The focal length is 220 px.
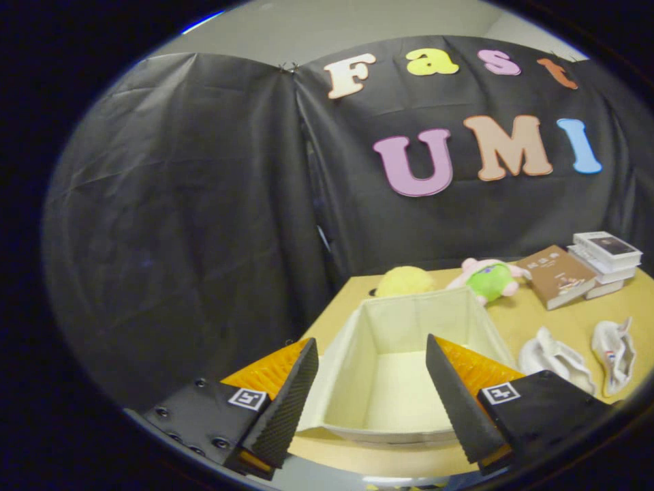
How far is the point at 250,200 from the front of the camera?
0.743 m

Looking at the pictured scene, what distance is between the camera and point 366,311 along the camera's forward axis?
367 millimetres

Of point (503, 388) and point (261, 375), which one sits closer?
point (503, 388)

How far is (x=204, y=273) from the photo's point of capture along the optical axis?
58.4 centimetres

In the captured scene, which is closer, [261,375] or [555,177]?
[261,375]

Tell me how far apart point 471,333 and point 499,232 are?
676 millimetres

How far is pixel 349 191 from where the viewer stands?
0.977 meters

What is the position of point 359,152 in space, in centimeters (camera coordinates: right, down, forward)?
(12.4, -47.1, 90.0)

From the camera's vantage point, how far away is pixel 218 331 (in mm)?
566

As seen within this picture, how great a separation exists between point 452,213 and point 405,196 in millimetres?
210

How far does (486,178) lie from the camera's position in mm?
682

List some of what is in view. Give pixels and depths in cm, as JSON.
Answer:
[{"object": "yellow plush", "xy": [404, 281], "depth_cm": 53.0}, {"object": "brown book", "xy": [555, 276], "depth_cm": 34.1}, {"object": "wooden table", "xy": [531, 317], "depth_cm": 31.0}, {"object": "pink-and-green plush toy", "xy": [490, 278], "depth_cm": 40.6}, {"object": "cream fabric storage box", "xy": [402, 320], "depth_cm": 35.2}]

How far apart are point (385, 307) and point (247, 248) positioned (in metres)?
0.517

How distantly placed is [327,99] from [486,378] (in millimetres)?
1225

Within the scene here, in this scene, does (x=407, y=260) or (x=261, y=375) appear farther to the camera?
(x=407, y=260)

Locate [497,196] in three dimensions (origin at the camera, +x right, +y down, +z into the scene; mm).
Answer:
(664, -241, 681)

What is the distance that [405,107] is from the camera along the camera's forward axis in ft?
2.414

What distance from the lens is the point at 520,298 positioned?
0.388 metres
